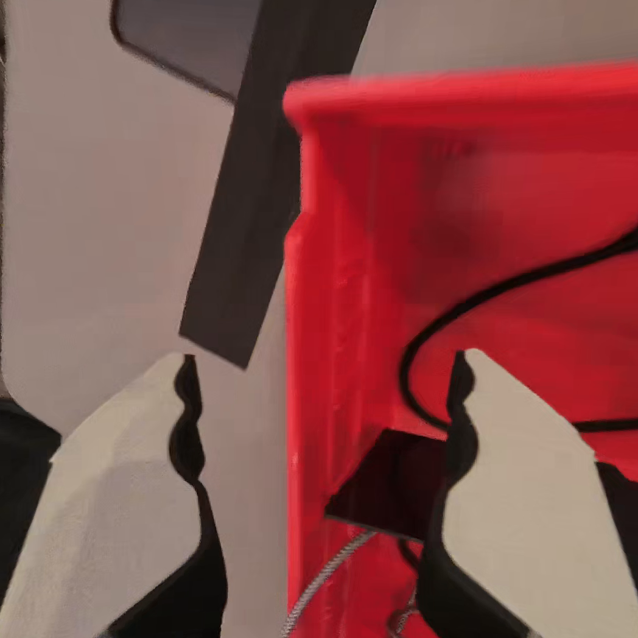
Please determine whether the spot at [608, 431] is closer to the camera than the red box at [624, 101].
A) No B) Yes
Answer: A) No
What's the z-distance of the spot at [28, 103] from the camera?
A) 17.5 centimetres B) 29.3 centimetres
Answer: B) 29.3 centimetres
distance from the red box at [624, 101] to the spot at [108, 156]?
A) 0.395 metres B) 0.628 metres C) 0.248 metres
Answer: C) 0.248 metres
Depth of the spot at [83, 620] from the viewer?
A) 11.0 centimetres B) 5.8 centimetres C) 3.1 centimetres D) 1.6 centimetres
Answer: B) 5.8 centimetres
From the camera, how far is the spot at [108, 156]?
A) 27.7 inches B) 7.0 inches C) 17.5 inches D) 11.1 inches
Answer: D) 11.1 inches
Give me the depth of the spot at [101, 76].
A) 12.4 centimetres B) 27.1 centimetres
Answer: B) 27.1 centimetres
